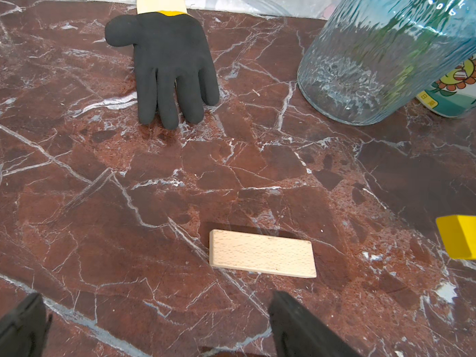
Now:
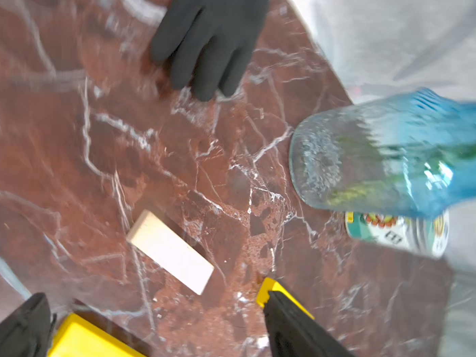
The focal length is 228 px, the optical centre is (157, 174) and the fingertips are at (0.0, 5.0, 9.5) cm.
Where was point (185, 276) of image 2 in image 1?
[289, 268]
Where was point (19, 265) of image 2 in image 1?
[138, 338]
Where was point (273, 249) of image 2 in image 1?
[366, 187]
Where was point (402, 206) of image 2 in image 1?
[458, 47]
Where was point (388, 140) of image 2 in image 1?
[384, 17]
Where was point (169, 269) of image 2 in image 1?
[269, 271]
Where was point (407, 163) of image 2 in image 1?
[418, 20]
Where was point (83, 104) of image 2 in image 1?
[118, 187]
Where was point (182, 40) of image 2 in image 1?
[156, 97]
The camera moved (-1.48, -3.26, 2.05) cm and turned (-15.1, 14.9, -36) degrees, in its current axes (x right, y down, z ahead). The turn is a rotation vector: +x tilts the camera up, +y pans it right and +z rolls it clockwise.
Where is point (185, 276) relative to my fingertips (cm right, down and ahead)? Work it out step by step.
In image 1: (289, 268)
Lens distortion: small
Corrected for the turn = (289, 268) rotated by (15.1, -14.9, 36) degrees = (165, 235)
Parallax in y = 235 - 276 = -41 px
Pixels from centre = 235 - 174 = 61 px
Depth = (focal length · move down - pixels from centre · move ahead) / parallax = (228 · (-3.26) - 61 · 2.05) / (-41) = (-743.28 - 125.05) / (-41) = -868.33 / (-41) = 21.2 cm
Right of the camera ≈ 2.6 cm
Down from the camera ≈ 8.8 cm
Offset = (right, down, depth) - fingertips = (2.6, 8.8, 21.2) - (0.0, 5.0, 9.5) = (2.6, 3.8, 11.7) cm
If I closed now, would that point be between the fingertips? no
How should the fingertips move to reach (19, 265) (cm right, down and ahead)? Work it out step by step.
In image 1: (138, 338)
Lens distortion: small
Corrected for the turn = (138, 338) rotated by (15.1, -14.9, 36) degrees = (10, 217)
Parallax in y = 217 - 265 = -48 px
Pixels from centre = 217 - 174 = 43 px
Depth = (focal length · move down - pixels from centre · move ahead) / parallax = (228 · (-3.26) - 43 · 2.05) / (-48) = (-743.28 - 88.15) / (-48) = -831.43 / (-48) = 17.3 cm
Right of the camera ≈ -10.5 cm
Down from the camera ≈ 6.4 cm
Offset = (right, down, depth) - fingertips = (-10.5, 6.4, 17.3) - (0.0, 5.0, 9.5) = (-10.5, 1.4, 7.8) cm
If I closed now, would that point be between the fingertips? no
